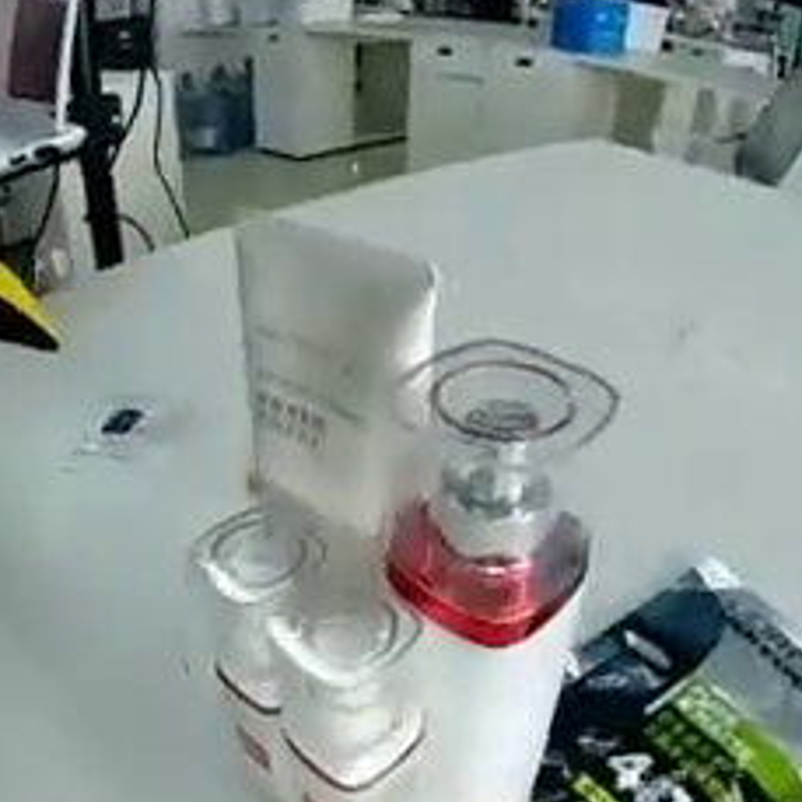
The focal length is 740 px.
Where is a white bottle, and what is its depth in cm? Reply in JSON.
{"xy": [341, 642], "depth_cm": 15.1}
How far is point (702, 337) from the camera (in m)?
0.53
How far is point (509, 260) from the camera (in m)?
0.61
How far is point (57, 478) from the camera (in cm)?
36.7
